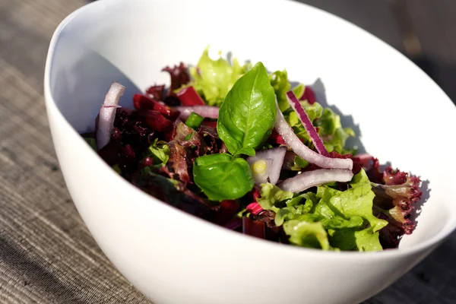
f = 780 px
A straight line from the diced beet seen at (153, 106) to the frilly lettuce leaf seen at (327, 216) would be 4.2 inches long.
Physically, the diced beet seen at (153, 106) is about 1.0 inches in length.
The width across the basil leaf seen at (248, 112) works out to 1.0 inches.
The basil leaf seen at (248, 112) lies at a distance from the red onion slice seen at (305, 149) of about 1.3 inches.
